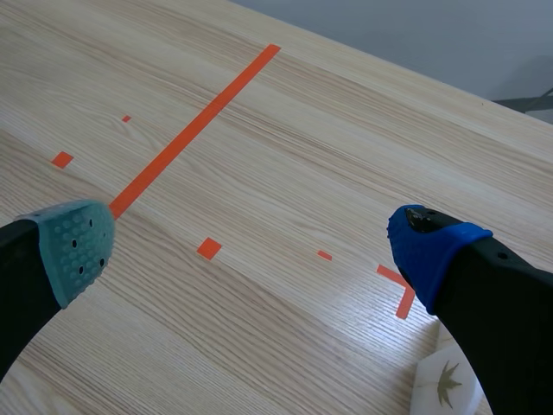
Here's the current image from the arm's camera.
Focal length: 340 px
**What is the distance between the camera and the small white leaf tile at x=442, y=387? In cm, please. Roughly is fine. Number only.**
25

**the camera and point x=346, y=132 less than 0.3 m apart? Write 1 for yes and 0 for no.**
0

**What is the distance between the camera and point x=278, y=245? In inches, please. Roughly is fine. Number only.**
14

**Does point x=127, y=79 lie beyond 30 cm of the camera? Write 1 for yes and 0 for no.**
1

